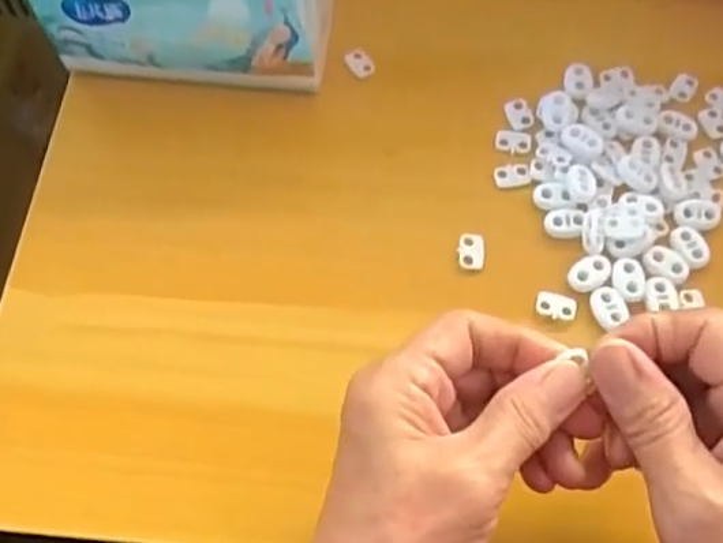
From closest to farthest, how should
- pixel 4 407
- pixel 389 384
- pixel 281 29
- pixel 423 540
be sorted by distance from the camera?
pixel 423 540
pixel 389 384
pixel 4 407
pixel 281 29

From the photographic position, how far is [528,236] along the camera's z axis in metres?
0.387

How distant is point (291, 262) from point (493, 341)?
0.468 feet

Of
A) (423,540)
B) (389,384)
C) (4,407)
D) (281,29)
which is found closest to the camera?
(423,540)

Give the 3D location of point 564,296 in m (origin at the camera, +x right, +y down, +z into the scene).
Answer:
(0.097, 0.012, 0.372)

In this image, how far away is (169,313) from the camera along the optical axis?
1.239 ft

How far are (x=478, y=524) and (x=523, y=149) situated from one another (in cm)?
22.4

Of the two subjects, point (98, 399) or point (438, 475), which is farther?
point (98, 399)

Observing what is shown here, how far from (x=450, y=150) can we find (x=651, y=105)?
111 millimetres

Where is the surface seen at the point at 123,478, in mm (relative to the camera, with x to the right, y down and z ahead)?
(-110, 96, 358)

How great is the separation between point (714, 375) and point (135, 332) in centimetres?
25.2

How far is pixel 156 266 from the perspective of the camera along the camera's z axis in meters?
0.385

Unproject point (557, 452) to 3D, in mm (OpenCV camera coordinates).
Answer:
(72, 66, 284)

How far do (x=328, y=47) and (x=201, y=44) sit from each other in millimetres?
75

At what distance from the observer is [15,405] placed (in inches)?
13.67

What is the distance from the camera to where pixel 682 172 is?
400 mm

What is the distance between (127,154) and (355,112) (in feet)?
0.404

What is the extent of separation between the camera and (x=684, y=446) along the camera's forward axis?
0.256m

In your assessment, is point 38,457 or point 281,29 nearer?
point 38,457

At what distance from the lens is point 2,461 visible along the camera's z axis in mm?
342

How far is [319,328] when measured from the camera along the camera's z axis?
1.258 ft

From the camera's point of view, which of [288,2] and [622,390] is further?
[288,2]

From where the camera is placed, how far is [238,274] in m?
0.390
